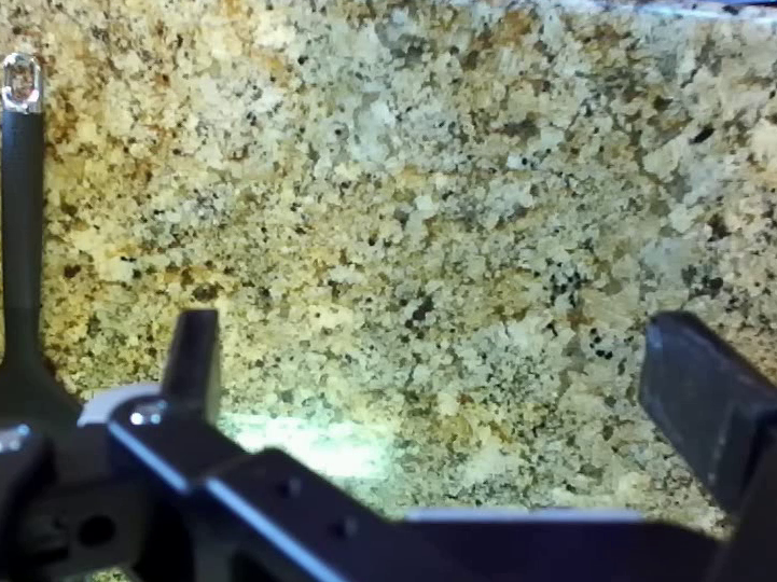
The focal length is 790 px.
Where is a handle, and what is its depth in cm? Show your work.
Pixel: (22, 105)
Edge pixels: (20, 54), (26, 351)
Size in pixels = √((26 − 20)² + (351 − 54)²) = 297 px
Actual size ≈ 16.8 cm
Distance from the camera = focal length × actual size / size in pixels = 790 × 16.8 / 297 = 44.7 cm
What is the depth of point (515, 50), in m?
0.419
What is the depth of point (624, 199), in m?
0.439
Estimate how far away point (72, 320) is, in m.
0.470
